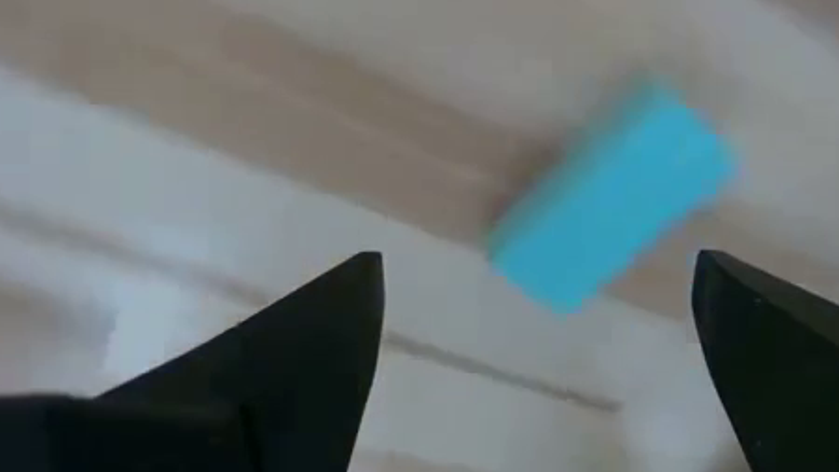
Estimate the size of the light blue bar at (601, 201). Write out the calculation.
Real size: about 5.8 cm
Endpoints: (507, 278), (704, 118)
Size in pixels = sqrt((704 - 507)^2 + (278 - 118)^2) = 254 px
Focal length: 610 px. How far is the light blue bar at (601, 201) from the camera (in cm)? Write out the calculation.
Depth = focal length * real size / size in pixels = 610 * 5.8 / 254 = 13.9 cm
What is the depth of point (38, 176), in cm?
13.6
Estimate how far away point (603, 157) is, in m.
0.136
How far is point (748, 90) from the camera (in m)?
0.143
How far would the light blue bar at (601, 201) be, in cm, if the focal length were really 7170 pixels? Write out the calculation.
Depth = focal length * real size / size in pixels = 7170 * 5.8 / 254 = 163.7 cm
